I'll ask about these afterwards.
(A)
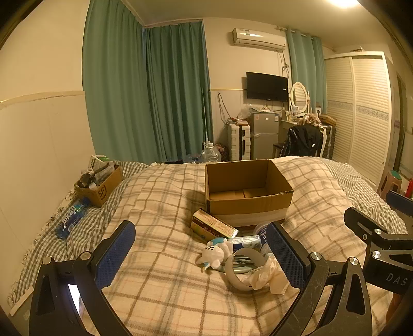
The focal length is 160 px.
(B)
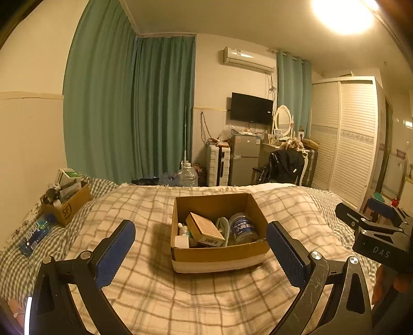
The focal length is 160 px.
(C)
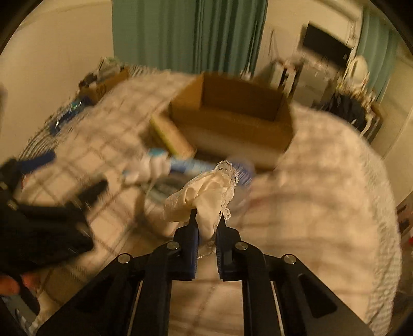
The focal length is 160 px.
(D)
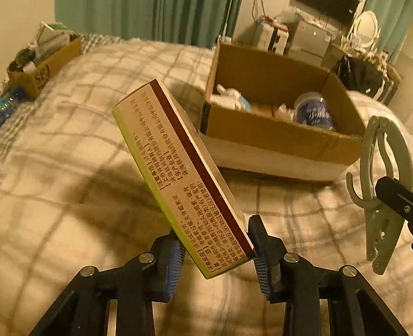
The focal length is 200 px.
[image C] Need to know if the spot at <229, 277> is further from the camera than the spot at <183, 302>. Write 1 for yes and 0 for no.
0
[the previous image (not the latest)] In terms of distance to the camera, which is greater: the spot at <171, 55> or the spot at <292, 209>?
spot at <171, 55>
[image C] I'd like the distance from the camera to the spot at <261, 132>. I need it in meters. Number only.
0.235
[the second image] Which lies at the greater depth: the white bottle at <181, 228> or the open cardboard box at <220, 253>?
white bottle
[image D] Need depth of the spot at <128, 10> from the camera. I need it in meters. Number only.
1.162
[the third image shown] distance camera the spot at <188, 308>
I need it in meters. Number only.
0.095
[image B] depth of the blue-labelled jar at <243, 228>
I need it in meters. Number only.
0.372
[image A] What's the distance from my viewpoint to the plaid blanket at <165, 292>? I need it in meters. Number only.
0.180
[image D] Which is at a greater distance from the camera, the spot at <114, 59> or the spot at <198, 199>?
spot at <114, 59>
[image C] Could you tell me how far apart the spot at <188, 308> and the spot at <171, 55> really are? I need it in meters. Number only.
1.931
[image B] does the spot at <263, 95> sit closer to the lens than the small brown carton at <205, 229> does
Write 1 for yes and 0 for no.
0
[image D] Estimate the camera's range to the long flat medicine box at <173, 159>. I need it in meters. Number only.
0.091
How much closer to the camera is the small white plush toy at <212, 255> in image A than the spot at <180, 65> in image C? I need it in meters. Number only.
1.407
